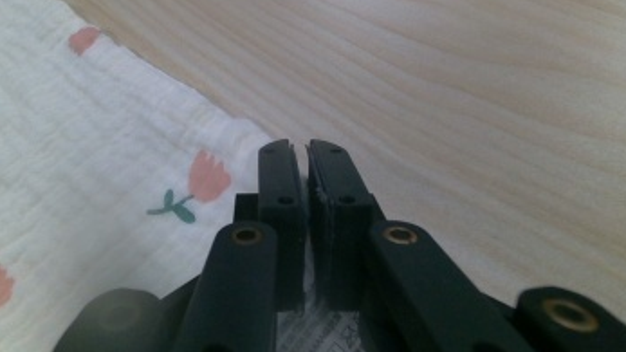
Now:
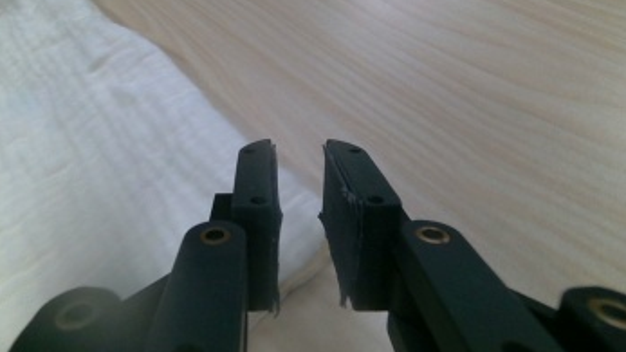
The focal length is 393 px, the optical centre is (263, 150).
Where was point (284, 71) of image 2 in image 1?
[166, 60]
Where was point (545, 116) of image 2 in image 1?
[478, 91]
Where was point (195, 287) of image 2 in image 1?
on the gripper
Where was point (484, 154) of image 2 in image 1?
[400, 148]
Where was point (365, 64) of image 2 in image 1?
[263, 41]
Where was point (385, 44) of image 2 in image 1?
[288, 14]
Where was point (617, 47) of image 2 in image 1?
out of view
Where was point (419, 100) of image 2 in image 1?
[324, 83]
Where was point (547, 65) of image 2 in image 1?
[482, 24]
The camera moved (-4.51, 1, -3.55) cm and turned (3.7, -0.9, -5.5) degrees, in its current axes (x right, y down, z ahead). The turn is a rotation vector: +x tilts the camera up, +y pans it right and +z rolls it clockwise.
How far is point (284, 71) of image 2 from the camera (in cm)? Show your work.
Match in image 1: (166, 60)
Lens distortion: small
Without the rotation = (166, 60) rotated by (-3.7, 0.9, 5.5) degrees = (181, 78)
Disparity in x = 181 - 284 = -103 px
Pixels from centre = 181 - 263 = -82 px
Depth = (focal length * move right - pixels from centre * move ahead) / disparity = (393 * (-4.51) - (-82) * (-3.55)) / (-103) = (-1772.43 - 291.1) / (-103) = -2063.53 / (-103) = 20.0 cm
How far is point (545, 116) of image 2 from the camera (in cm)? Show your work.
Match in image 1: (478, 91)
Lens distortion: small
Without the rotation = (478, 91) rotated by (-3.7, 0.9, 5.5) degrees = (488, 137)
Disparity in x = 488 - 545 = -57 px
Pixels from centre = 488 - 263 = 225 px
Depth = (focal length * move right - pixels from centre * move ahead) / disparity = (393 * (-4.51) - 225 * (-3.55)) / (-57) = (-1772.43 - (-798.75)) / (-57) = -973.68 / (-57) = 17.1 cm
